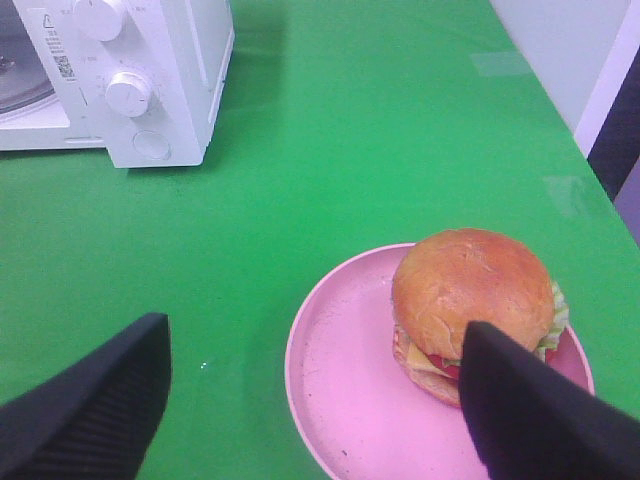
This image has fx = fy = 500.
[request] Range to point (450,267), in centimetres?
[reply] About 31.5 cm.
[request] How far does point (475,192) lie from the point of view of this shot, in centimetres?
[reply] About 48.9 cm.
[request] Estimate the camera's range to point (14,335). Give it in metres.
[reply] About 0.405 m.
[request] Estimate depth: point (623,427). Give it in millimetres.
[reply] About 77 mm.
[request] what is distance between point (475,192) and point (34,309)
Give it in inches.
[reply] About 16.1 in.
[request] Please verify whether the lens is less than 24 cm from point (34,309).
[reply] No.
